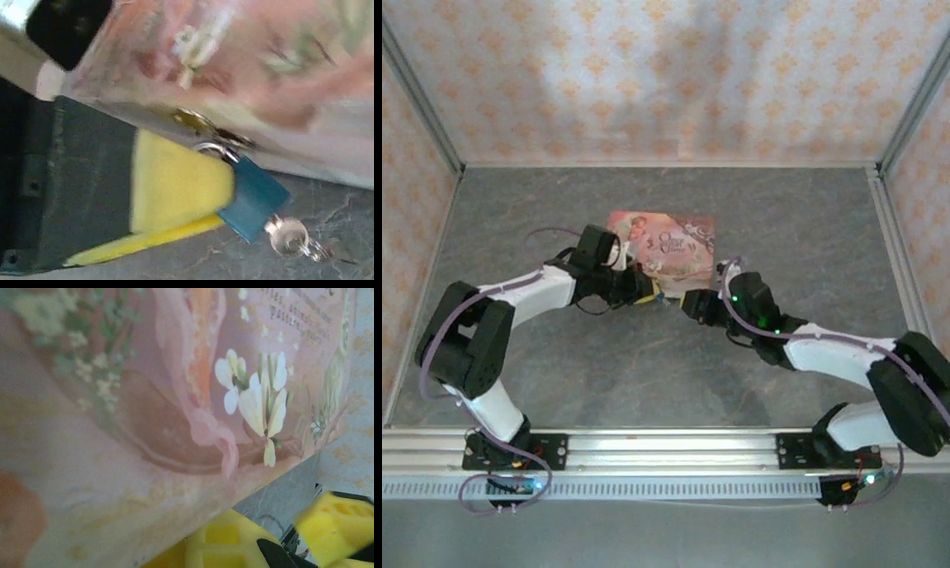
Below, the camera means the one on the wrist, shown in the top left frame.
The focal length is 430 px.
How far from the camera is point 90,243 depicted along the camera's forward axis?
5.85 inches

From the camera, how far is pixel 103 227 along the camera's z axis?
0.148 m

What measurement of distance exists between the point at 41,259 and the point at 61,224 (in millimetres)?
13

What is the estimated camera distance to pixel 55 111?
0.163 m

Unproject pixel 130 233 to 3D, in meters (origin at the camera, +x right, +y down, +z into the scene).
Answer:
(-0.018, 0.031, 0.147)

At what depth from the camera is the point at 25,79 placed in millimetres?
196

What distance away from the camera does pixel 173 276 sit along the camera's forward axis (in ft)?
0.972

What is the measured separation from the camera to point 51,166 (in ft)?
0.517

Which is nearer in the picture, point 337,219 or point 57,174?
point 57,174

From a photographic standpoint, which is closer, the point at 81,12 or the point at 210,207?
the point at 210,207

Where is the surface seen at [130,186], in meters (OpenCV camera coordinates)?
(-0.019, 0.016, 0.149)

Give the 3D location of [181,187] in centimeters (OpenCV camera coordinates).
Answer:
(-0.2, 1.7, 15.3)

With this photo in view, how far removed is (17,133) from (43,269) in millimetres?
49

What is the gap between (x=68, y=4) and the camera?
0.601ft

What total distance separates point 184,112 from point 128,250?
55mm

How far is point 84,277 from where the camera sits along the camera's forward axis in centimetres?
40.9

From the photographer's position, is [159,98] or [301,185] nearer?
[159,98]

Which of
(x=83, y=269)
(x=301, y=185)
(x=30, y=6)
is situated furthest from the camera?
(x=83, y=269)

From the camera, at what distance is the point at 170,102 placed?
0.554 feet

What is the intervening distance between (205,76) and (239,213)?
0.051m

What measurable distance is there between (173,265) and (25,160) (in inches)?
6.53

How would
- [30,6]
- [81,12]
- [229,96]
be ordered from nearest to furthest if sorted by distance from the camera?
[229,96], [30,6], [81,12]

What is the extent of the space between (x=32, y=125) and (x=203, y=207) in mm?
68
